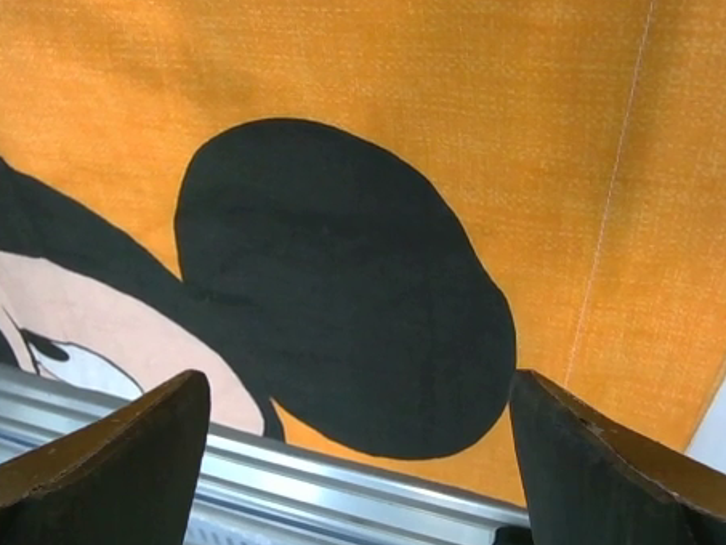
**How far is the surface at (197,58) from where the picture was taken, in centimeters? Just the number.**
20.0

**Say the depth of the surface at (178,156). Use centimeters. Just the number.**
22.6

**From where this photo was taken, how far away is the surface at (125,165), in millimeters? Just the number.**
237

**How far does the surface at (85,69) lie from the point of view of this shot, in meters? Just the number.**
0.216

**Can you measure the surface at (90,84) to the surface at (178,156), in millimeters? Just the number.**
37

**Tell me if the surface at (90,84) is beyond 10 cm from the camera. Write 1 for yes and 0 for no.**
1

